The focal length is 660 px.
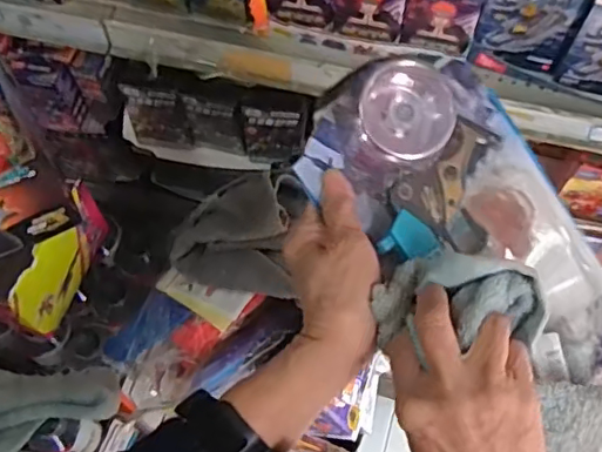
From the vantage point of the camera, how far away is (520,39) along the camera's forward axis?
27.28 inches

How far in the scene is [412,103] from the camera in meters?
0.386

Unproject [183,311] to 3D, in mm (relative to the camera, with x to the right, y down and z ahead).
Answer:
(-128, 95, 716)

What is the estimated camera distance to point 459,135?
40.6 cm

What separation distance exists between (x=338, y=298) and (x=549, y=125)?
44.7cm

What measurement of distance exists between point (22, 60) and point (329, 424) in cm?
57.1

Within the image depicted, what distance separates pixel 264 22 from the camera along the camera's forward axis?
742 millimetres

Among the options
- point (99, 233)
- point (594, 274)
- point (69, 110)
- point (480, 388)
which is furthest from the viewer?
point (69, 110)

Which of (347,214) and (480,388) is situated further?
(347,214)

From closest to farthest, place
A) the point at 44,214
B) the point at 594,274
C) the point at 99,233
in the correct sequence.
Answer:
the point at 594,274 → the point at 44,214 → the point at 99,233

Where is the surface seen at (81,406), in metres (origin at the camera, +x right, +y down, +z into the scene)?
(-0.241, 0.200, 0.713)

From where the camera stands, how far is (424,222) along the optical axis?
0.401 m

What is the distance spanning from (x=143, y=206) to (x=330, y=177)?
0.570 meters

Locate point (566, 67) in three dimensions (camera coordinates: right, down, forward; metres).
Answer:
(0.271, -0.159, 0.697)

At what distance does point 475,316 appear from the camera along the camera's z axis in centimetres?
34.7

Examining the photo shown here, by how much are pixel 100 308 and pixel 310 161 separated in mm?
493

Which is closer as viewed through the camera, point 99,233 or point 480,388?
point 480,388

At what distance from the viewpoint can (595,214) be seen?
0.815m

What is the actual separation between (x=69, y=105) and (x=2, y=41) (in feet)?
0.364

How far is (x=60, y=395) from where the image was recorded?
0.709 meters

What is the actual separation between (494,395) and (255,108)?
1.792 feet

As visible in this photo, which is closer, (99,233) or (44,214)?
(44,214)

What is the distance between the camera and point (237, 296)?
716 mm
